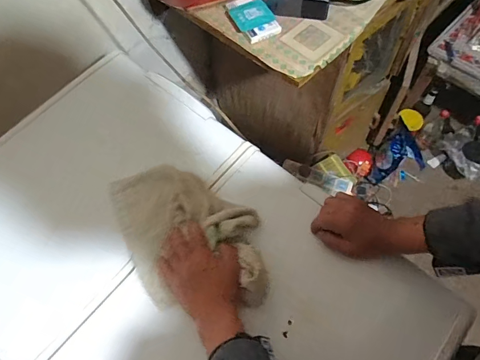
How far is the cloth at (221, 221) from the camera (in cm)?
60.2
